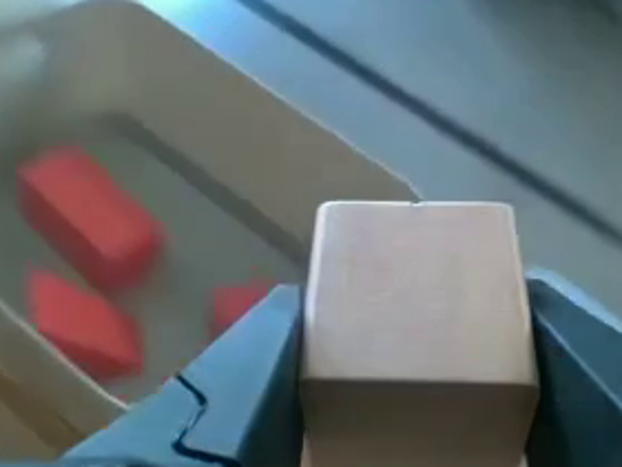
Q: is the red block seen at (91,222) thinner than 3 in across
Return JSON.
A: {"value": true}
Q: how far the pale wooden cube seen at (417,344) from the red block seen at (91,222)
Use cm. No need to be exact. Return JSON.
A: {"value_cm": 24}
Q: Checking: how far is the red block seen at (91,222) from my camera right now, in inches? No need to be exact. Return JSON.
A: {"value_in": 12}
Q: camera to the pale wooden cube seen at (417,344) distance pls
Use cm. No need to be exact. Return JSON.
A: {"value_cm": 9}
